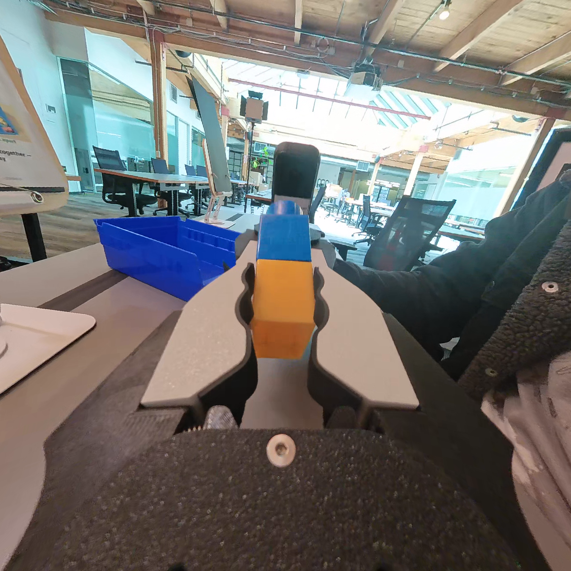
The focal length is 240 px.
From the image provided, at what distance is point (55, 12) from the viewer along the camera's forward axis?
3964 mm

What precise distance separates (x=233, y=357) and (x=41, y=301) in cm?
47.4

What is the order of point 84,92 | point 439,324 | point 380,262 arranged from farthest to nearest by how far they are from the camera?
point 84,92
point 380,262
point 439,324

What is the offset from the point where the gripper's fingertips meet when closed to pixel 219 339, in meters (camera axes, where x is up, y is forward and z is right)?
(-0.027, -0.064, -0.021)

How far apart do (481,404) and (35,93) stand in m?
6.898

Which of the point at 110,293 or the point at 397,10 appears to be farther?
the point at 397,10

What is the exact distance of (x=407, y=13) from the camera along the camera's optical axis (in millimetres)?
3267

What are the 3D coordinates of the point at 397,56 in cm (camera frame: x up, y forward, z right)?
(371.2, 387.5, 181.1)

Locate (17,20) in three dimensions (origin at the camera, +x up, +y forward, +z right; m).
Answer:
(4.126, 3.728, -4.176)

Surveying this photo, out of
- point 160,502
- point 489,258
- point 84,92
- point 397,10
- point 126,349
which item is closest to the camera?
point 160,502

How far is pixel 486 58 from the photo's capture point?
12.514ft

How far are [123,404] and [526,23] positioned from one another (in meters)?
5.576

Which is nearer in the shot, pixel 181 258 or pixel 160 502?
pixel 160 502

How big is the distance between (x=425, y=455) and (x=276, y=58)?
222.18 inches

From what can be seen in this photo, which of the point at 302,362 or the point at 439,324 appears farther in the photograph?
the point at 439,324

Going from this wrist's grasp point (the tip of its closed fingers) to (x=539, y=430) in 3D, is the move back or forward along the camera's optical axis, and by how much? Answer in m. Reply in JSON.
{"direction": "forward", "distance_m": 0.099}

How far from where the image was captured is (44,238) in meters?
2.563

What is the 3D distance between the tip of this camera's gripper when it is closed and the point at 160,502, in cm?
11.4

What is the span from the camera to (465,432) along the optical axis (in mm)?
56

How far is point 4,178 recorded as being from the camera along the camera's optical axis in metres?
0.258

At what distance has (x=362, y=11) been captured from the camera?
3347mm

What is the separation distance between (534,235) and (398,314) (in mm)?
182

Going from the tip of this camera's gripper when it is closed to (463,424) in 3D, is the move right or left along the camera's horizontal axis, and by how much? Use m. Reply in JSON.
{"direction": "right", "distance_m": 0.044}

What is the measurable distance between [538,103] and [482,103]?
2.935ft

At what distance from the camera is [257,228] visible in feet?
0.855

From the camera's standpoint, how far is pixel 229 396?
69 mm

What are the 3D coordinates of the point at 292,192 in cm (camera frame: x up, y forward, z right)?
(9.8, 25.5, 0.7)
